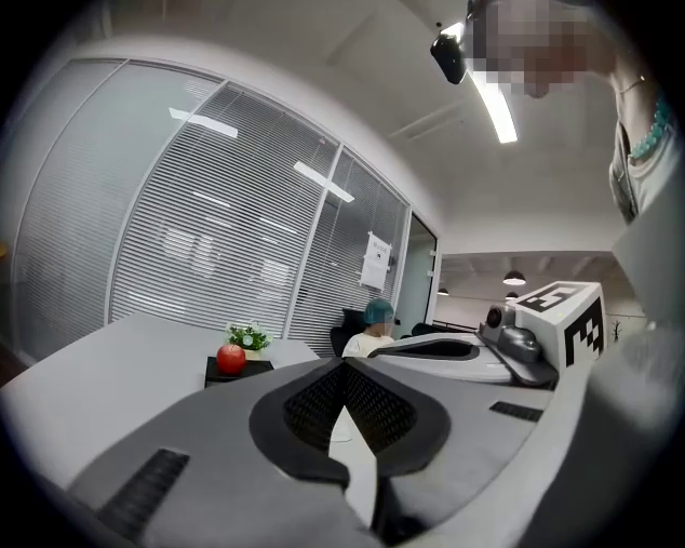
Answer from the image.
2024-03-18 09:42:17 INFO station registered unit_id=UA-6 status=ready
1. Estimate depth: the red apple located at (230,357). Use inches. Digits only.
14.0
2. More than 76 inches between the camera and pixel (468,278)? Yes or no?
Yes.
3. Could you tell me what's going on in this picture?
A fisheye view shows grey and black gripper jaws in front of a white table with a red apple and a small green plant, in an office with glass partitions and blinds, with a person in the background and another close by on the right.
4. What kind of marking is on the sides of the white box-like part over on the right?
Black-and-white square marker patterns
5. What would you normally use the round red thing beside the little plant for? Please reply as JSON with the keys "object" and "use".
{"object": "apple", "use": "eating"}
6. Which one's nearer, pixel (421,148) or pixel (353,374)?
pixel (353,374)
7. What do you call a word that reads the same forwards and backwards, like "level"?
A word that reads the same both ways is called a palindrome.
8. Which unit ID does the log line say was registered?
The registered unit ID is UA-6.
